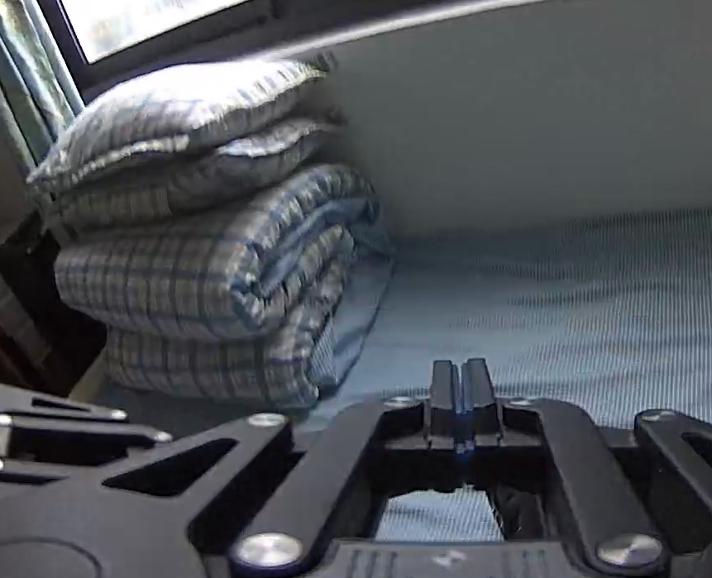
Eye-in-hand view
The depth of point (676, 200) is 107 centimetres.
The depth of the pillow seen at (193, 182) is 101 centimetres.
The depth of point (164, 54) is 140 centimetres.
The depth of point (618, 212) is 113 centimetres.
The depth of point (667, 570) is 6 centimetres.
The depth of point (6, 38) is 127 centimetres.
